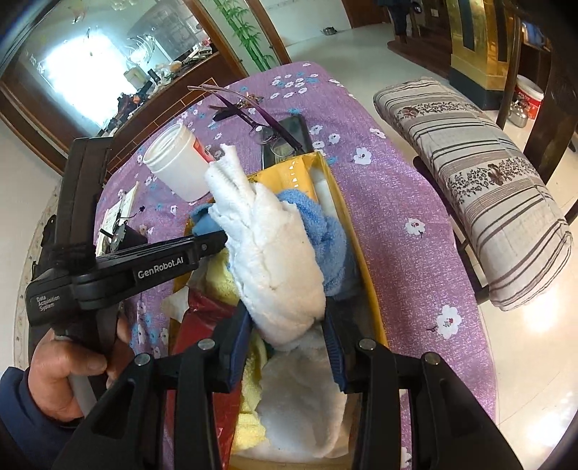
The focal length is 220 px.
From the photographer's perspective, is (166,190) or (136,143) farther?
(136,143)

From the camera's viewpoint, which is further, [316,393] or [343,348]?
[316,393]

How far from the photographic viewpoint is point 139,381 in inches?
2.04

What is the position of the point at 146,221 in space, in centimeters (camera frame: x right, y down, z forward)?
(-27.3, -4.6, 37.3)

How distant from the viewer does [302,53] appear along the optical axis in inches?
96.72

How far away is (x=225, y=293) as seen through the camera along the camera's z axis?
0.17 meters

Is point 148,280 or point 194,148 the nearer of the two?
point 148,280

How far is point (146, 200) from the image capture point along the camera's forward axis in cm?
41.8

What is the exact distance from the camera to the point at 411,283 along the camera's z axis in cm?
15.9

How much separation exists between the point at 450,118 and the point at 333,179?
0.50 meters

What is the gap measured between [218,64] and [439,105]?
101.2 centimetres

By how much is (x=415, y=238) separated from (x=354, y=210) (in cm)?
6.7

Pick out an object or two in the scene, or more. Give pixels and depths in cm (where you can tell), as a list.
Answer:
- yellow cloth (224, 282): 17.5 cm
- striped cushion (480, 181)
- white towel (275, 260): 10.2 cm
- blue towel (324, 231): 14.3 cm

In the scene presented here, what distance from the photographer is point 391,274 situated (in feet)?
0.56

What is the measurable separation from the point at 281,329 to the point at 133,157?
767mm

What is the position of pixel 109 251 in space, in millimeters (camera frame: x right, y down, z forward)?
(-319, 12, 307)

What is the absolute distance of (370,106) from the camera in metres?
1.35

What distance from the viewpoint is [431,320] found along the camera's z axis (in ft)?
0.46
